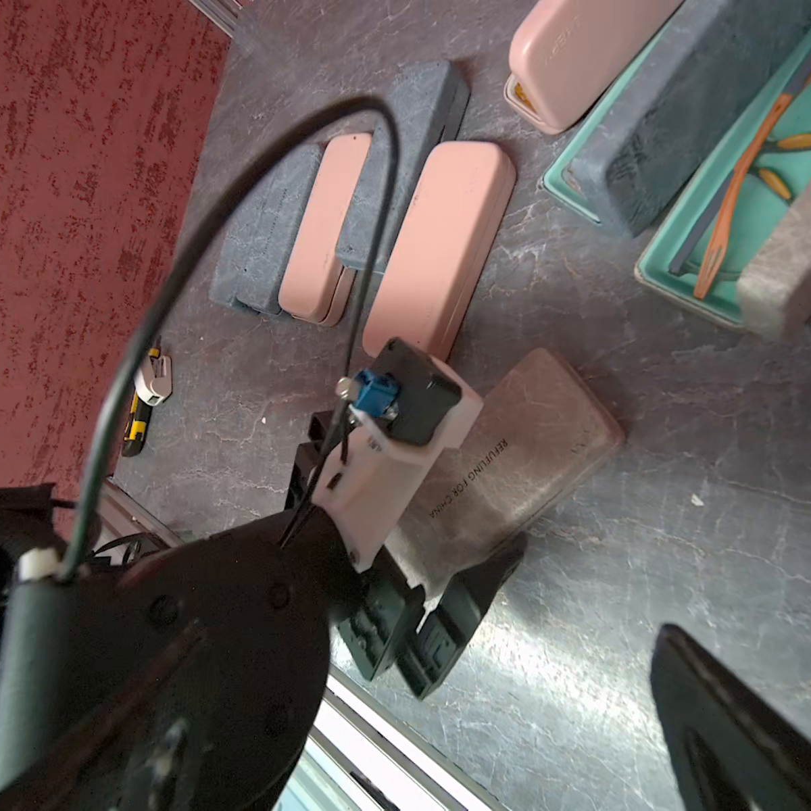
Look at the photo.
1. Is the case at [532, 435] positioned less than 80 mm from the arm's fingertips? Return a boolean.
False
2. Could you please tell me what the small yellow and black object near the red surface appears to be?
It looks like a utility knife
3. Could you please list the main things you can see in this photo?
Cases, a utility knife, a robot arm, a cable
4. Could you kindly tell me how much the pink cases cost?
Sorry, the photo can't show their price
